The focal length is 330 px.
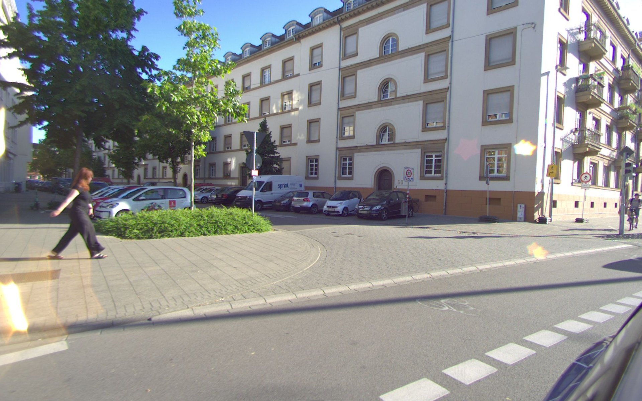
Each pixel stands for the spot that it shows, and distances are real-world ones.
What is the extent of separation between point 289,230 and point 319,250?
3.70 meters

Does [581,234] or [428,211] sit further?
[428,211]

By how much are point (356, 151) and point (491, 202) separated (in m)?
10.4

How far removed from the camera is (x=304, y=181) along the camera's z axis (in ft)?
89.5

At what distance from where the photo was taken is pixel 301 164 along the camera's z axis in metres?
30.5

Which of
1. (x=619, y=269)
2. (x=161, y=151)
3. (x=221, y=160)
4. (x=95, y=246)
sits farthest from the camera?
(x=221, y=160)

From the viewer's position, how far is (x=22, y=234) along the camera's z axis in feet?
29.2

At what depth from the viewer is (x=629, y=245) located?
11.2m

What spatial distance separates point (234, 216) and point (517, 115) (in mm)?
16498

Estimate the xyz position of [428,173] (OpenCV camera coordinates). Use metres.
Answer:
(7.52, -1.50, 22.31)

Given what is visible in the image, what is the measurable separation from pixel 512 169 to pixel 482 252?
12226mm

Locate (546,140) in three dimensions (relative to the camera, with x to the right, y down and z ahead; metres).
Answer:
(12.64, -2.98, 18.27)

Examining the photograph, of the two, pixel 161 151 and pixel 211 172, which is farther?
pixel 211 172

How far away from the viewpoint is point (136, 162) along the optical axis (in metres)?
60.9

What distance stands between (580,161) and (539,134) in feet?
25.2

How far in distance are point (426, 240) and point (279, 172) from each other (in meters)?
18.6

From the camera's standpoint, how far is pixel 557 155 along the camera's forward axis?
65.9 ft

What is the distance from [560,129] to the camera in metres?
19.5

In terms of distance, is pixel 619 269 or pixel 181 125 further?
pixel 181 125

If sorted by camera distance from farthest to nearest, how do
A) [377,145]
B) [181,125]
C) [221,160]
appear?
[221,160] → [377,145] → [181,125]

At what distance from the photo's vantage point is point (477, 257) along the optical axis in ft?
26.8

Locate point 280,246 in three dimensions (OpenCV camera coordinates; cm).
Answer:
(-95, 125, 866)

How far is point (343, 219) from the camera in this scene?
17.6m
